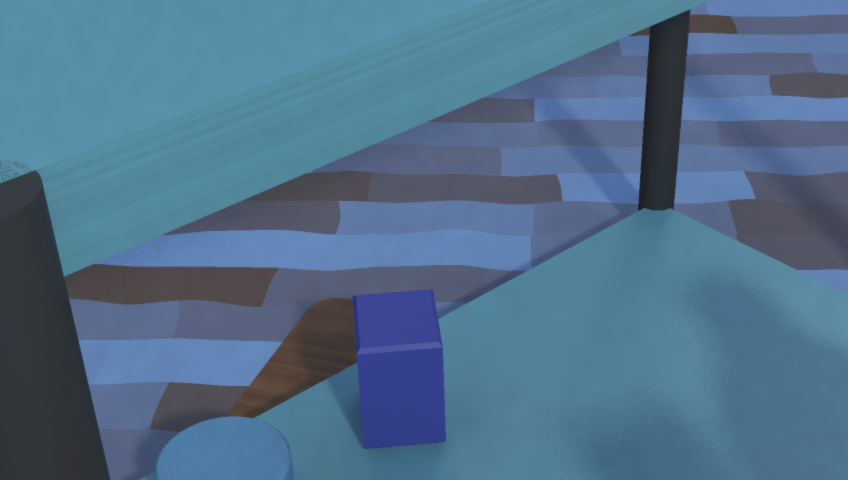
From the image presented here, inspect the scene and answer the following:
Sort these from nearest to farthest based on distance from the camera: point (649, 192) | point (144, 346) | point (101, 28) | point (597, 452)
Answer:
1. point (101, 28)
2. point (597, 452)
3. point (144, 346)
4. point (649, 192)

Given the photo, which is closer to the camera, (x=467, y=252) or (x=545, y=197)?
(x=467, y=252)

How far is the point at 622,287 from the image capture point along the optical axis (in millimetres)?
510

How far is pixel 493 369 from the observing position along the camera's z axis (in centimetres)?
46.9

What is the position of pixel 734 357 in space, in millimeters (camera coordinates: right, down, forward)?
(115, 43, 470)

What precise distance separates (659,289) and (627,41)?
27.7 centimetres

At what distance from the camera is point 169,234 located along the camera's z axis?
58.7 centimetres

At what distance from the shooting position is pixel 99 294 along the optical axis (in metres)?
0.55

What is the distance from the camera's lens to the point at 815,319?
0.49 metres

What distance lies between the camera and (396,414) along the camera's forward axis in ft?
1.40

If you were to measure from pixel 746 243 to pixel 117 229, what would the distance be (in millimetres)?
438

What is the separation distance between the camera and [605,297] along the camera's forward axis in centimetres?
50.5

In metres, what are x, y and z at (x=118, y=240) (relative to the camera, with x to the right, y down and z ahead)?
(-0.040, 0.000, 0.167)

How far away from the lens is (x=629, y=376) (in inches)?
18.24

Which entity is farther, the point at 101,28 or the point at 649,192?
the point at 649,192

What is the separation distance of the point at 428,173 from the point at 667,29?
157mm

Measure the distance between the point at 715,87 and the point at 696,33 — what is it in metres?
0.07

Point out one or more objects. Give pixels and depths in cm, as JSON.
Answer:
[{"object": "block", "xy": [399, 368], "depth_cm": 41.6}]
